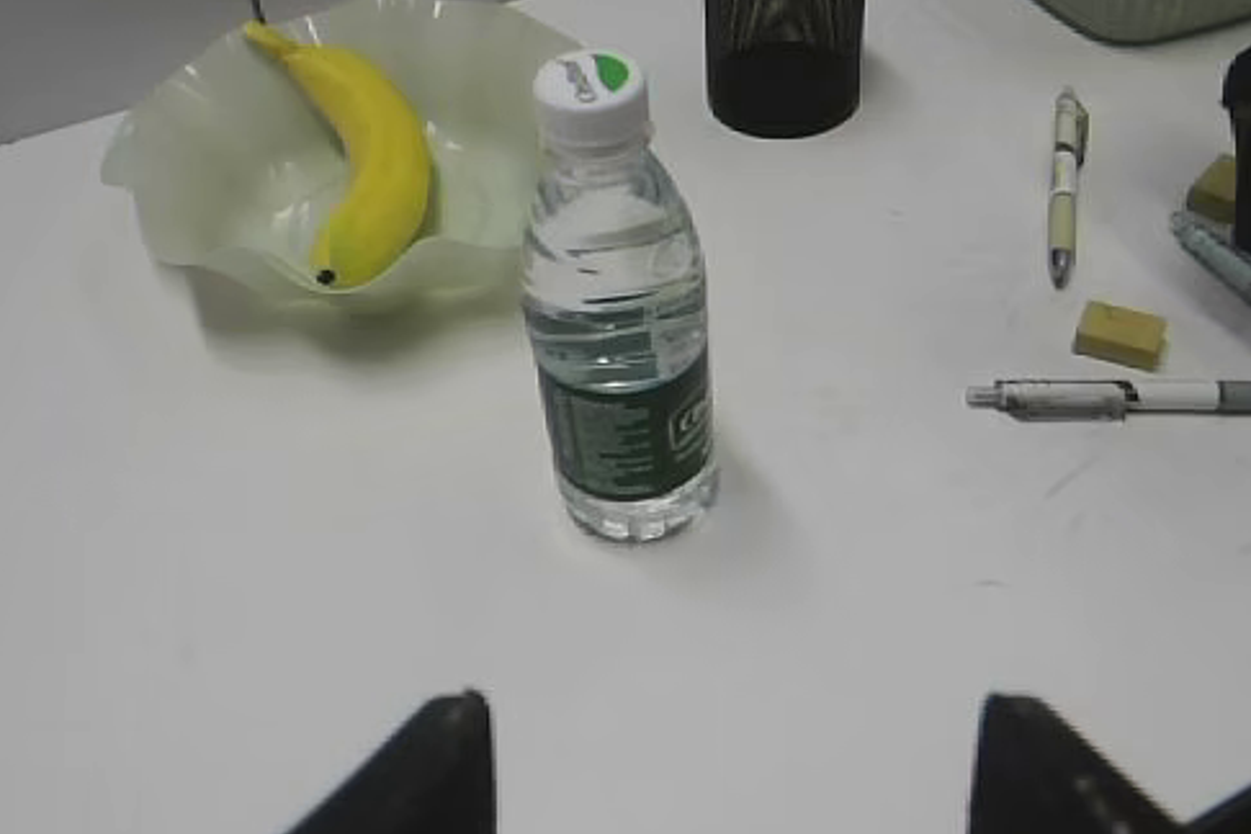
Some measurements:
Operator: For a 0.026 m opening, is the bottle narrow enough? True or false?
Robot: false
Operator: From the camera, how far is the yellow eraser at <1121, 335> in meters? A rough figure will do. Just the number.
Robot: 0.50
